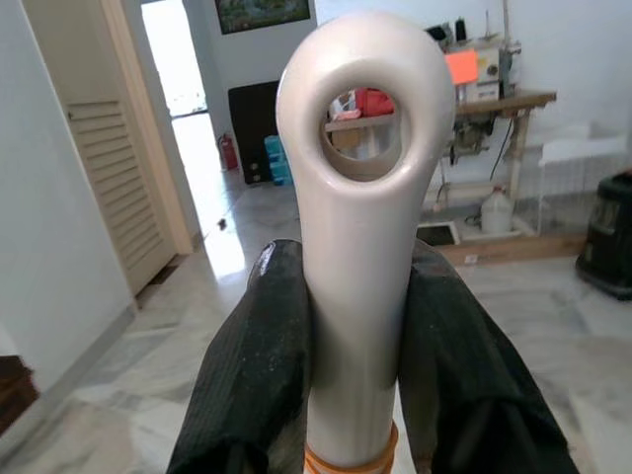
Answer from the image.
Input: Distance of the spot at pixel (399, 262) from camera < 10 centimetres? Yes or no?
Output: yes
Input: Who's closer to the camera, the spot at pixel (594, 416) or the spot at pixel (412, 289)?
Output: spot at pixel (412, 289)
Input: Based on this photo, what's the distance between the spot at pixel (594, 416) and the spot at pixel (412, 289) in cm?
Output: 111.0
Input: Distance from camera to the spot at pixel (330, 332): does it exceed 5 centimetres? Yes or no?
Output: yes
